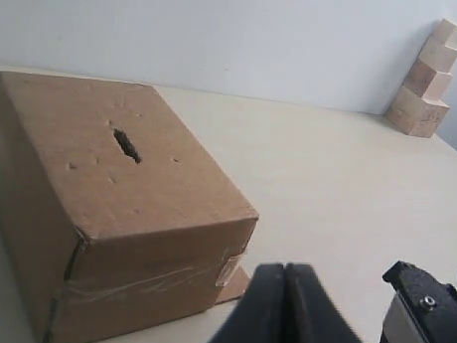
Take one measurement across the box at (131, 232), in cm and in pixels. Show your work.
Real span ~ 21.5 cm
Edges: (79, 78), (162, 322)
Span in pixels = sqrt((162 - 79)**2 + (322 - 78)**2) = 258 px
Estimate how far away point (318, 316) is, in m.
0.090
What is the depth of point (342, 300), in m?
0.489
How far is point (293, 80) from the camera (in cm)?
86.6
